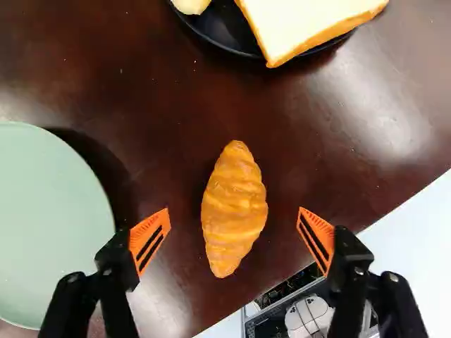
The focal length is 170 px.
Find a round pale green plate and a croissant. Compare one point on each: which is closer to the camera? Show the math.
Round pale green plate: at (57, 222), depth ≈ 19.6 cm
Croissant: at (234, 213), depth ≈ 15.1 cm
Depths: 15.1 < 19.6
Answer: croissant
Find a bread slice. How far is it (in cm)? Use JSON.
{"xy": [289, 27], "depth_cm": 14.7}
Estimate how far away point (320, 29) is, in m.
0.143
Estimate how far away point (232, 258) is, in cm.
16.7
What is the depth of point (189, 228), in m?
0.201
